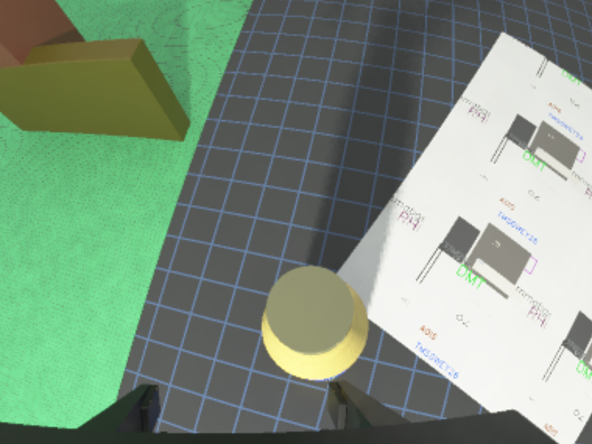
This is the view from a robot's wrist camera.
### How much greater is the camera distance to the point at 30,144 than to the point at 80,246? In inches, please.
8.1 inches

### What distance separates the point at 103,88 from the camera? In inches, please.
46.8 inches

### Let me check the distance from the point at 80,246 to the point at 461,274. In inches, please.
53.7 inches

### Figure out whether the point at 461,274 or the bottle at 313,323 is nearer the camera.
the bottle at 313,323

